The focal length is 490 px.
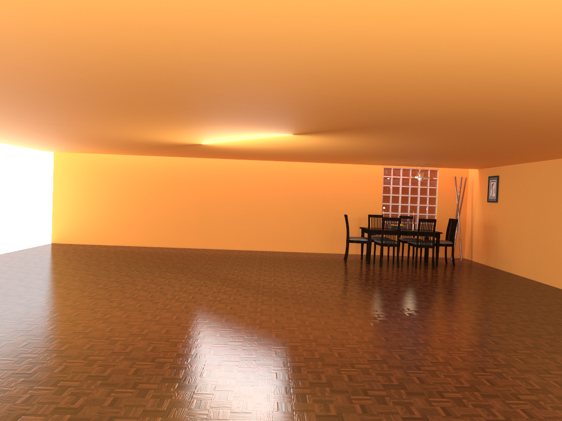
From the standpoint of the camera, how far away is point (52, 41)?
2.18 m

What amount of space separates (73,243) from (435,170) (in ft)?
23.4

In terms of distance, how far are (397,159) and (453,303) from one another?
297 cm

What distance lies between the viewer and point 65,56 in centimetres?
241

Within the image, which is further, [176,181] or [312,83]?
[176,181]

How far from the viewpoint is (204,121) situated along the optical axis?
439cm

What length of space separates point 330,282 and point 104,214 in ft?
16.9

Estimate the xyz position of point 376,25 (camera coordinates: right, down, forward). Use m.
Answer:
(0.36, -0.69, 1.82)

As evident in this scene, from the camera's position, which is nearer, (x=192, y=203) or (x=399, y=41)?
(x=399, y=41)

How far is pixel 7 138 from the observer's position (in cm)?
674

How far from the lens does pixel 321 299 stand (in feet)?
16.7

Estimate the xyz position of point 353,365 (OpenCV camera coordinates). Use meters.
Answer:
(0.46, 0.99, 3.12)

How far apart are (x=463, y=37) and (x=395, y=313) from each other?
3.17 metres

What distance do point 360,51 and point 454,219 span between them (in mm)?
6822

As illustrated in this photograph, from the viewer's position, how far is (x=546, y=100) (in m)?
2.98

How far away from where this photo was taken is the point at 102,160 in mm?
9293

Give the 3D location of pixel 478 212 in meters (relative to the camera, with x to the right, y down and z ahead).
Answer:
(3.63, 0.04, 8.96)

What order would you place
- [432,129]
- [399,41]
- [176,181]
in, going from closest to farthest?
[399,41] → [432,129] → [176,181]

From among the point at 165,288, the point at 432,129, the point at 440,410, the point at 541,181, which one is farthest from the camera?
the point at 541,181

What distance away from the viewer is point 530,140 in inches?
190

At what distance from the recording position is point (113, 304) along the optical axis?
4.52m

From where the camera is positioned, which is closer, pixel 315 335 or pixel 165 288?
pixel 315 335

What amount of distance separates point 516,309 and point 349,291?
1.75 meters
